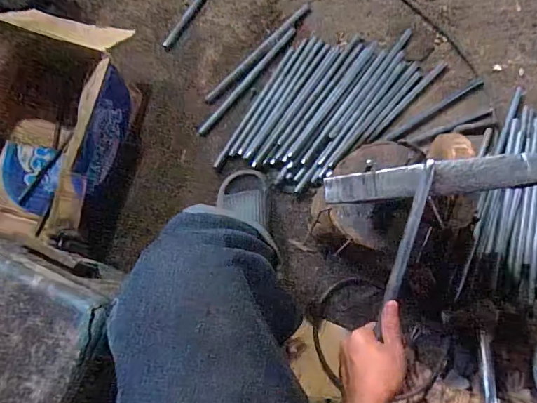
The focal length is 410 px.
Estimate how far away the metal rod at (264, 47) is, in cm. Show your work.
Opposite edges: (205, 102), (310, 4)
Real span ~ 33.4 cm
Span in pixels = sqrt((310 - 205)**2 + (102 - 4)**2) = 144 px
Distance = focal length * real span / span in pixels = 410 * 33.4 / 144 = 95.1 cm
